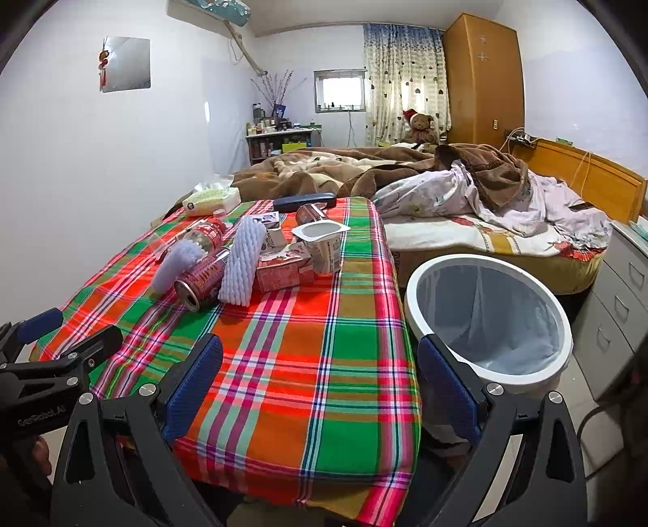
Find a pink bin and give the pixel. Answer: I don't see a pink bin.
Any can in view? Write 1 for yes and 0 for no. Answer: 1
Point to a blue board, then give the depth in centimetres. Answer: There isn't a blue board in this view.
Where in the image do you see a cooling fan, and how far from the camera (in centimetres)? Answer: I can't find the cooling fan in this picture.
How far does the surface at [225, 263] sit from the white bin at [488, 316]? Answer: 40.7 centimetres
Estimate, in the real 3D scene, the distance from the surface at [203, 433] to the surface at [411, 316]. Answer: 22.5 centimetres
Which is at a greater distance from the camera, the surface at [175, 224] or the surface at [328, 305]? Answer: the surface at [175, 224]
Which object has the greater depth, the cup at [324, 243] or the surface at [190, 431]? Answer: the cup at [324, 243]
